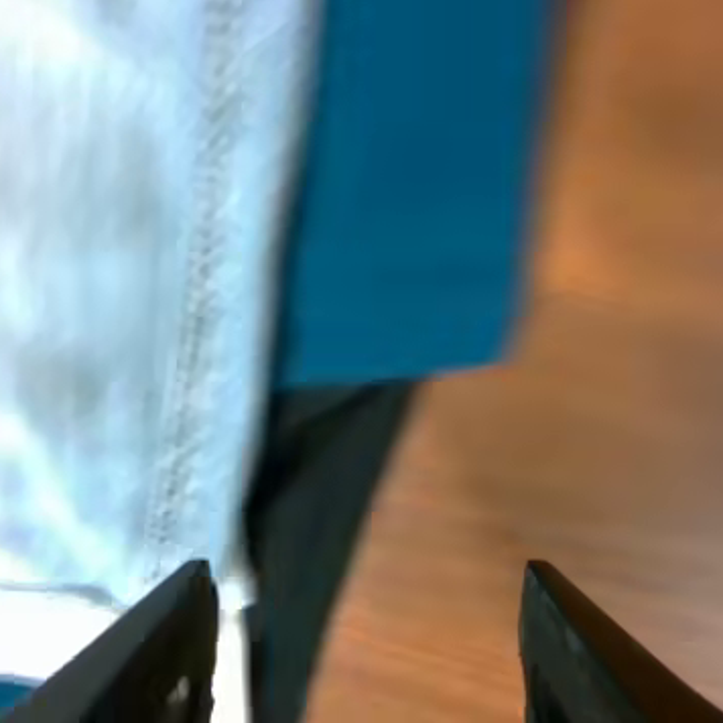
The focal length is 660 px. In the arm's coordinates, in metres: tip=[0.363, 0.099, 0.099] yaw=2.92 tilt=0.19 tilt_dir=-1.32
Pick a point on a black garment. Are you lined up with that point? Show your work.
Black garment: pixel (334, 425)
Going straight down, the gripper lands at: (400, 384)
Offset right in the picture ≈ -0.019 m
Offset up in the picture ≈ -0.015 m
Picture right, in the arm's axes = (cos(yaw), sin(yaw)) = (cos(2.92), sin(2.92)) = (-0.976, 0.220)
Picture up, in the arm's axes = (-sin(yaw), cos(yaw)) = (-0.220, -0.976)
Move = offset right × picture right + offset up × picture up = -0.019 × (-0.976, 0.220) + (-0.015) × (-0.220, -0.976) = (0.022, 0.010) m
New position = tip + move = (0.363, 0.099) + (0.022, 0.010) = (0.385, 0.109) m
Length of the move = √(0.022² + 0.010²) = 0.024 m
Lined up (within 0.02 m)? 0.024 ≥ 0.02, so no
